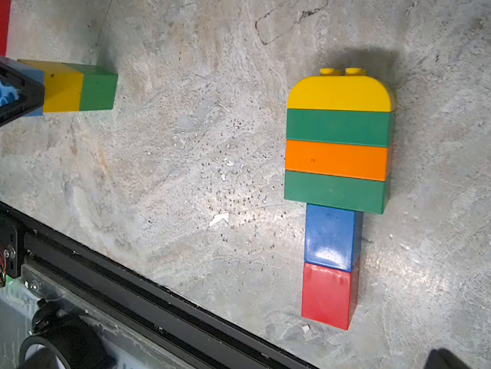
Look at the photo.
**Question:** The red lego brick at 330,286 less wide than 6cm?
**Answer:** Yes.

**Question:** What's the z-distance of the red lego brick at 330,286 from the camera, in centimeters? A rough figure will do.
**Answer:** 24cm.

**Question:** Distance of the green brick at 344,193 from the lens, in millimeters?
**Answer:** 230mm.

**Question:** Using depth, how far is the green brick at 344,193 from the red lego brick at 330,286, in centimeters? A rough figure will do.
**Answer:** 6cm.

